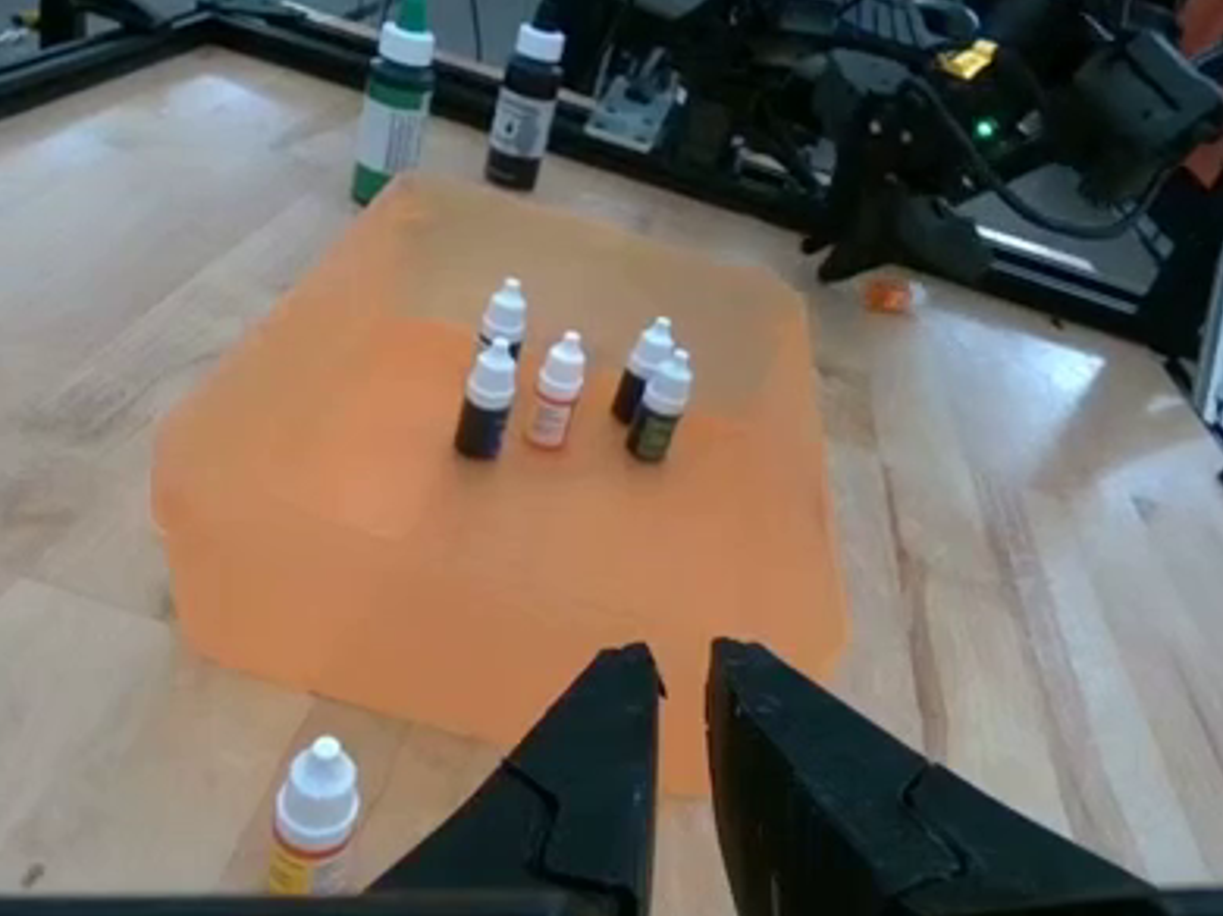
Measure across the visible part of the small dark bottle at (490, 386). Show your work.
Physical size ≈ 4.6 cm
Edge pixels: (475, 455), (502, 339)
Size in pixels = √((502 - 475)² + (455 - 339)²) = 119 px
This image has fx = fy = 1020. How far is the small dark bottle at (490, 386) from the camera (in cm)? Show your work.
Depth = focal length × physical size / size in pixels = 1020 × 4.6 / 119 = 39.4 cm
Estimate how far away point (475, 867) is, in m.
0.060
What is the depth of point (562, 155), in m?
0.740
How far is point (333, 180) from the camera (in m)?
0.593
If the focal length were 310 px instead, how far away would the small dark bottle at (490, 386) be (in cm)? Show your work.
Depth = focal length × physical size / size in pixels = 310 × 4.6 / 119 = 12.0 cm
